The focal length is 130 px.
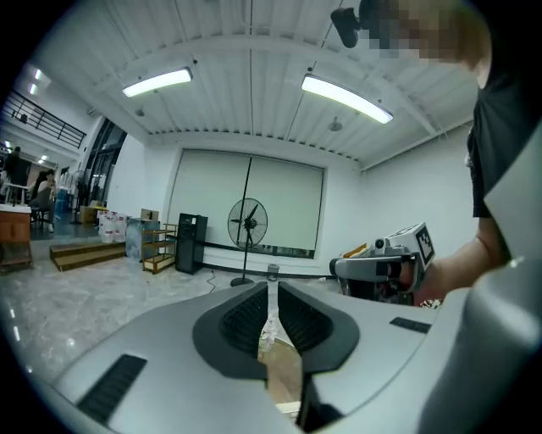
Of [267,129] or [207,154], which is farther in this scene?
[207,154]

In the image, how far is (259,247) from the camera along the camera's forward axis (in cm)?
276.4

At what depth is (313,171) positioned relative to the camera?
2920 mm

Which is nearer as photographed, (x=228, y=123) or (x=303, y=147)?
(x=228, y=123)

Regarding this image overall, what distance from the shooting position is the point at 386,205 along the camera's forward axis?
2.130 metres

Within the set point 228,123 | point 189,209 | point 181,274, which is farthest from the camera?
point 189,209

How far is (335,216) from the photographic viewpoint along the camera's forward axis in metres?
2.731

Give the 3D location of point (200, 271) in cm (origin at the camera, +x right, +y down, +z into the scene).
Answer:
(-137.0, 99.8, 211.1)

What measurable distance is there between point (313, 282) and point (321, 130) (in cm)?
300.4

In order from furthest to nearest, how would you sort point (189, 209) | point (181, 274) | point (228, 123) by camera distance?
point (189, 209) > point (228, 123) > point (181, 274)

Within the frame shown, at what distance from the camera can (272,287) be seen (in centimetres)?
208.2

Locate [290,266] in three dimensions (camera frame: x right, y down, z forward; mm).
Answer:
(350, 1010, 2577)

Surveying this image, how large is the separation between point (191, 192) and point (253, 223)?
1.773 meters

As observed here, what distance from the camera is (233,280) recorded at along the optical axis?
6.708 ft

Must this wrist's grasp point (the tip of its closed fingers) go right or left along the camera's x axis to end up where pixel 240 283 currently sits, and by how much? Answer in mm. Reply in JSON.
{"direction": "left", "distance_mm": 565}

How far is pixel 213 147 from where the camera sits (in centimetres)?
255.1

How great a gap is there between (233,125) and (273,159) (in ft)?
3.724

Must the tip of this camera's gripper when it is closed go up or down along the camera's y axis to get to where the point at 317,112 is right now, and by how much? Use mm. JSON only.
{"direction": "up", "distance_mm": 1738}

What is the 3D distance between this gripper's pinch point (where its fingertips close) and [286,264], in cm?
264.0

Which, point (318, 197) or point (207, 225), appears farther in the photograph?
point (318, 197)

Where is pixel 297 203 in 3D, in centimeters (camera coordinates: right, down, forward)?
(54.7, -33.1, 283.1)

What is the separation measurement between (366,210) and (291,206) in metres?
1.829

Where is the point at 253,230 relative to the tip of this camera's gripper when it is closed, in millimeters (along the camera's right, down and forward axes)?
(-309, 137, 1823)

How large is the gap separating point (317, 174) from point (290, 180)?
2.379ft

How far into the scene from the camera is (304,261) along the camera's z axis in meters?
2.709

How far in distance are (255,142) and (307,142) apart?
1.144 metres

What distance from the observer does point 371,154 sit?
7.628 feet
